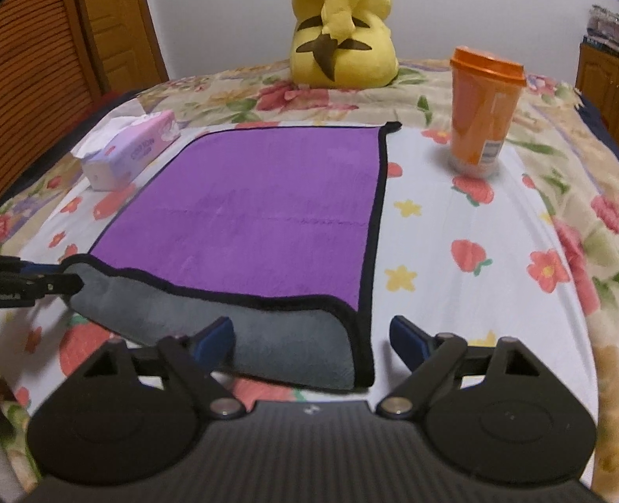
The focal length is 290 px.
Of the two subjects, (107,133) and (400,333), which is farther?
(107,133)

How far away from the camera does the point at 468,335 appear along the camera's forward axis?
0.164 metres

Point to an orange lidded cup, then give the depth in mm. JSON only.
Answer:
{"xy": [481, 112], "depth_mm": 220}

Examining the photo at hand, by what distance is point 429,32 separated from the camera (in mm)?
1083

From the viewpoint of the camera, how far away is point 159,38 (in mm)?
1341

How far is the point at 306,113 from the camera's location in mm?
483

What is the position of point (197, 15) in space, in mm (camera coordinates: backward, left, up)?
(-1218, 679, 1413)

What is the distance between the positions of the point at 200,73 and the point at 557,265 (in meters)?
2.014

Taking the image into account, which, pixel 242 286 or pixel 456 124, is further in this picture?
pixel 456 124

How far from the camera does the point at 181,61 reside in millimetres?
1481

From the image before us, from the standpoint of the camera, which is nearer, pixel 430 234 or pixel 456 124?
pixel 430 234

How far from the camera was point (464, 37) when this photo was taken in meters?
1.035

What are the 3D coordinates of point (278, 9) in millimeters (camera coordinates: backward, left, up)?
(-1164, 176, 1305)

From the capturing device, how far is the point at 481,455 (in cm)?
3.6

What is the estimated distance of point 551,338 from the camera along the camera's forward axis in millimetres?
146

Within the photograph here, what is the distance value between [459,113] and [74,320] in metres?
0.430

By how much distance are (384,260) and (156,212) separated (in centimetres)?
24.2

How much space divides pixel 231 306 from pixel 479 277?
0.181 meters
